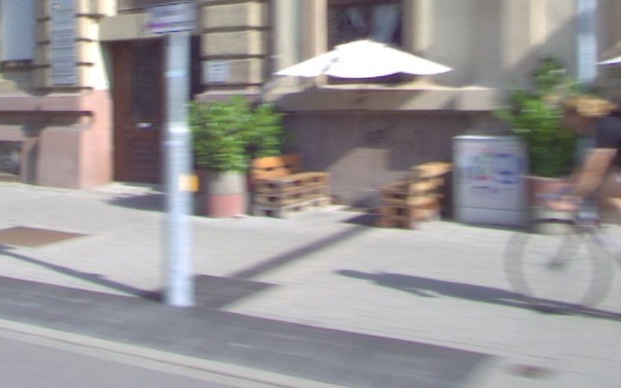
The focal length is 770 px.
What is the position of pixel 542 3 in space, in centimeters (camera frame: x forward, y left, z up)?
(959, -286, 227)

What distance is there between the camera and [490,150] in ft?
31.0

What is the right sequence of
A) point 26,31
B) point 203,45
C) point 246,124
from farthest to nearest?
1. point 203,45
2. point 26,31
3. point 246,124

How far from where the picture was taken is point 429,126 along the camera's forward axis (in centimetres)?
1050

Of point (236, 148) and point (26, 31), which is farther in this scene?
point (26, 31)

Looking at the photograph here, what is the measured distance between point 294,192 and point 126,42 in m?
5.19

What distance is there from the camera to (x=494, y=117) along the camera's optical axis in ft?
32.6

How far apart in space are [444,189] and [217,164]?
2946mm

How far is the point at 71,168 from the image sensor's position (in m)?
13.3

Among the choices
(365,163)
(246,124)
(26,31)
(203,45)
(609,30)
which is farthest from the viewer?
(203,45)

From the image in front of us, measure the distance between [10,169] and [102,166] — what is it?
235 centimetres

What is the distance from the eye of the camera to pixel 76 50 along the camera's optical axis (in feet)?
43.2

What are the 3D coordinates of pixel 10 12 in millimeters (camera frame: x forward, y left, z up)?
(14633, 5956, 3428)

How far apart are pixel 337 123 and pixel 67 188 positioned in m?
5.17

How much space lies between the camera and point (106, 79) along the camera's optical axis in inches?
534

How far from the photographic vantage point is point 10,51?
48.3ft

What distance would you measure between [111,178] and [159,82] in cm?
198

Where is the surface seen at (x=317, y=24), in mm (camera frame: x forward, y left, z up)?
(11126, -95, 2378)

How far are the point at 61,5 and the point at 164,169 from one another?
340cm

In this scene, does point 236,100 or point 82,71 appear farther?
point 82,71

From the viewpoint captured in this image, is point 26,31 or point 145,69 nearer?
point 145,69

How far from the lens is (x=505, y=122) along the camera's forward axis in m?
9.88

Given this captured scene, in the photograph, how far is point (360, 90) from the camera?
426 inches
